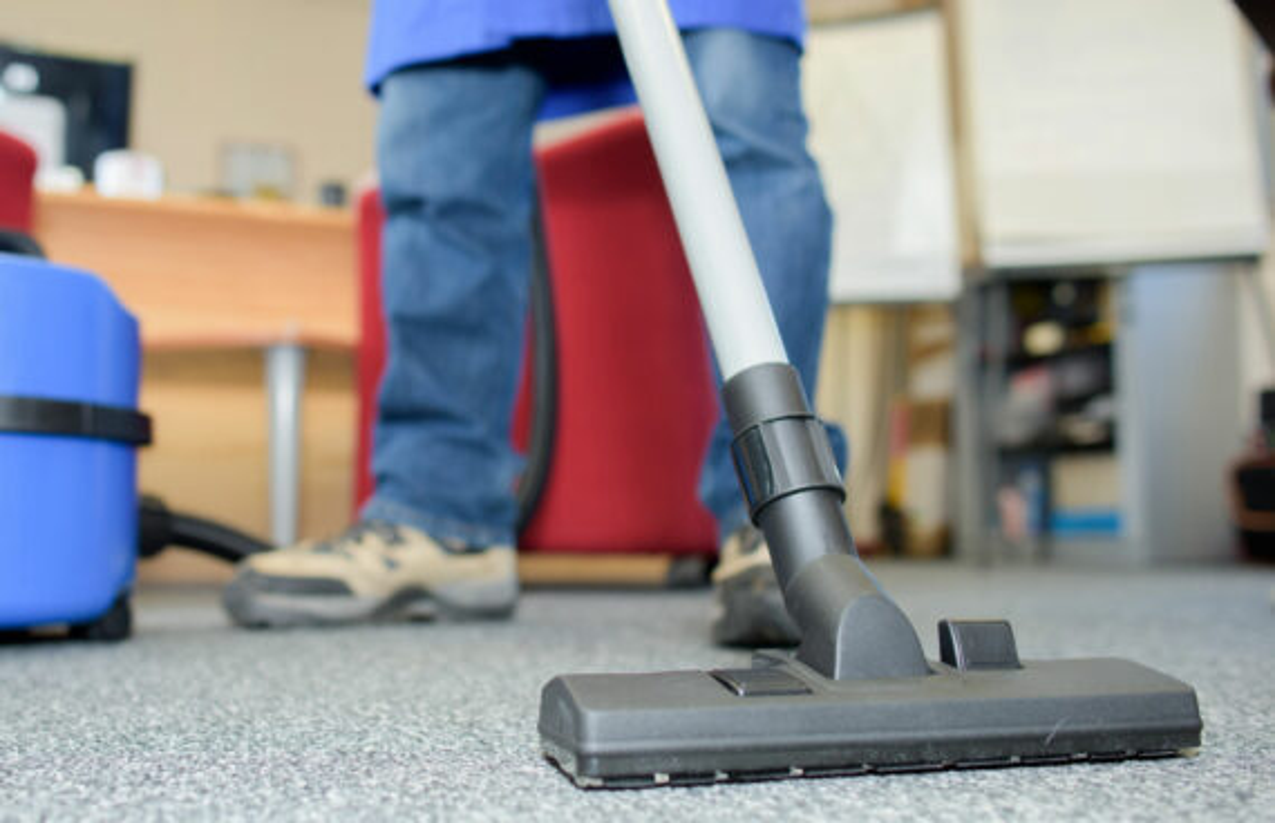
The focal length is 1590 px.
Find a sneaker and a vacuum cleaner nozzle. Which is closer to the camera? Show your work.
Sneaker: at (372, 580), depth ~ 128.0 cm
Vacuum cleaner nozzle: at (848, 665), depth ~ 79.2 cm
Comparison: 79.2 < 128.0
Closer to the camera: vacuum cleaner nozzle
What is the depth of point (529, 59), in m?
1.323
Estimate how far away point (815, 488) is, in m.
0.835
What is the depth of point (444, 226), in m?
1.309
